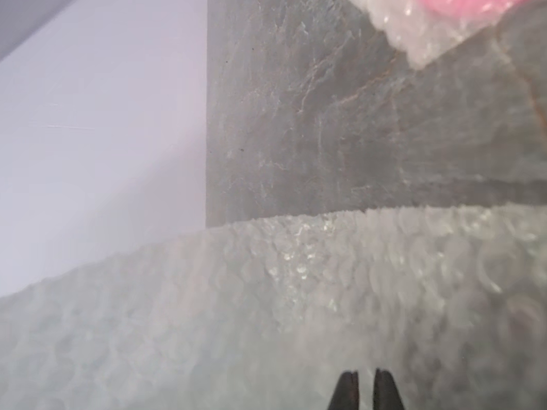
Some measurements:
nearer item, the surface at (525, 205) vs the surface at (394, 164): The surface at (525, 205).
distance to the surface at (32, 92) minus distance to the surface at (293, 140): 15.4 inches.
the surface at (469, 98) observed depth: 2.7 inches.
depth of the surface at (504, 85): 2.3 inches.
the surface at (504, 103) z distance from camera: 2.4 inches.
